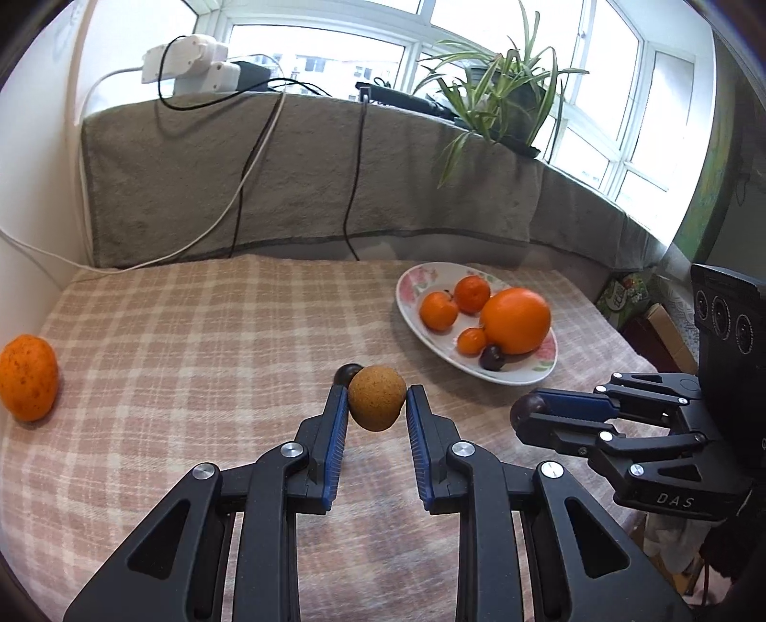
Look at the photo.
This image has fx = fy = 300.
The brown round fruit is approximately 2.2 cm in width.
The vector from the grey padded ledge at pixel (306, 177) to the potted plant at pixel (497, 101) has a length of 22.5 cm.
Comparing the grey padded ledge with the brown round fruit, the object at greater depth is the grey padded ledge.
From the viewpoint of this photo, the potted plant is 21.6 cm away.
